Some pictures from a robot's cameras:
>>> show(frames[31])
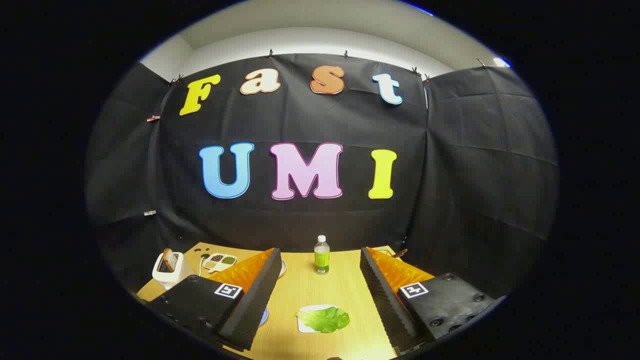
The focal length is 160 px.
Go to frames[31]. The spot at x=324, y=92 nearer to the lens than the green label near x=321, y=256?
No
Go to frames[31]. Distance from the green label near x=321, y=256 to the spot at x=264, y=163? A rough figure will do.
Roughly 57 cm in a straight line.
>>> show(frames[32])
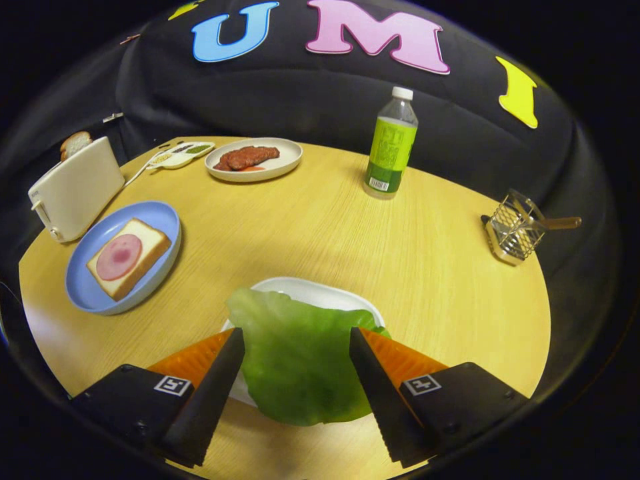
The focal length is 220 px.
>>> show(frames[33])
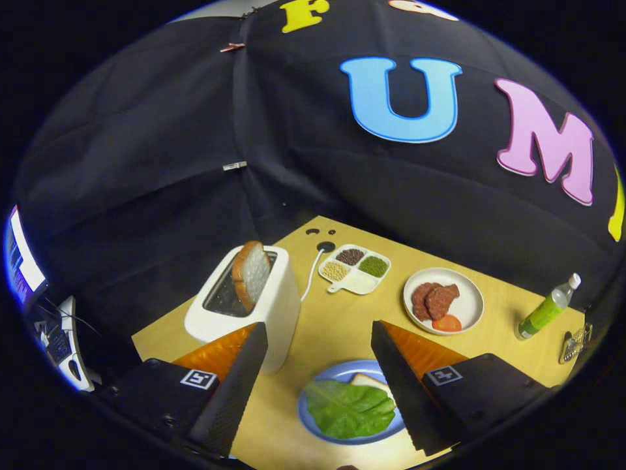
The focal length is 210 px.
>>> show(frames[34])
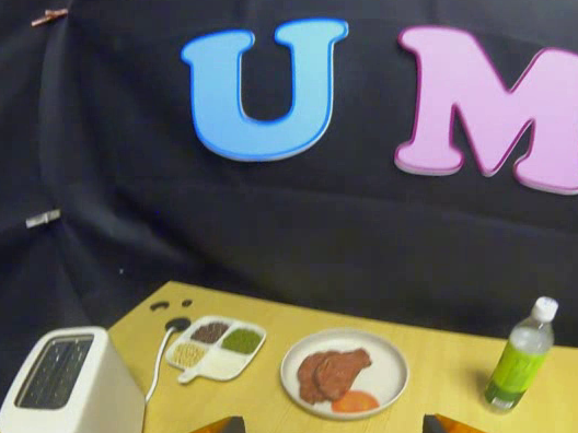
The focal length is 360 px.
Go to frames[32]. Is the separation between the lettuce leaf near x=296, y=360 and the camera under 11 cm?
No
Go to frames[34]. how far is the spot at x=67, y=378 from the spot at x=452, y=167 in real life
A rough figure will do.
68 cm
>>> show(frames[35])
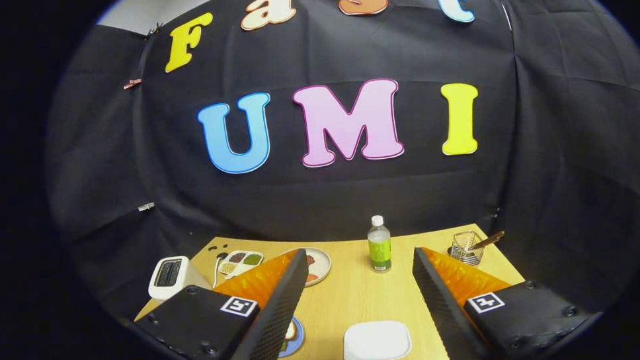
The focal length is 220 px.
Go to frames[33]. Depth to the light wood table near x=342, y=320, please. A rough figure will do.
Its depth is about 40 cm.
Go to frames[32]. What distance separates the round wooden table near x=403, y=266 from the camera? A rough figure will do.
I'd say 25 cm.
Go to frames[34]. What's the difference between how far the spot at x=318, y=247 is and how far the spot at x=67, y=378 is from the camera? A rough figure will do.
The spot at x=318, y=247 is 39 cm farther back.
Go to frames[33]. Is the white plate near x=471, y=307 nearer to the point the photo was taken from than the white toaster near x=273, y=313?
No
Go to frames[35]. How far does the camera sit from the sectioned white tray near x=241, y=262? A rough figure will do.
71 cm or so.
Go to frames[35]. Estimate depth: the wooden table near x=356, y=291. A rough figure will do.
Depth: 53 cm.
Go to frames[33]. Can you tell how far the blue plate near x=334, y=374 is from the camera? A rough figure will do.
About 28 cm.
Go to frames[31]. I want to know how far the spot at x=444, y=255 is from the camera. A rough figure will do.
It's about 70 cm away.
